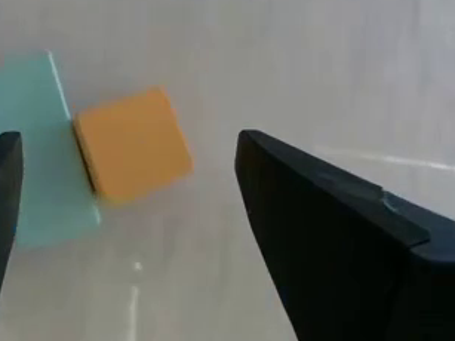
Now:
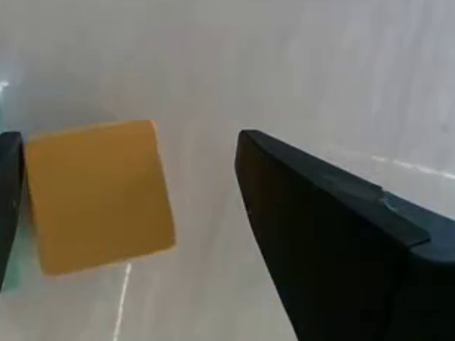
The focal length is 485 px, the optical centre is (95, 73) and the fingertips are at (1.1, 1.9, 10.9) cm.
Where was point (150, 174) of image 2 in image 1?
[167, 124]
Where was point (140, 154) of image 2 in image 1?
[158, 111]
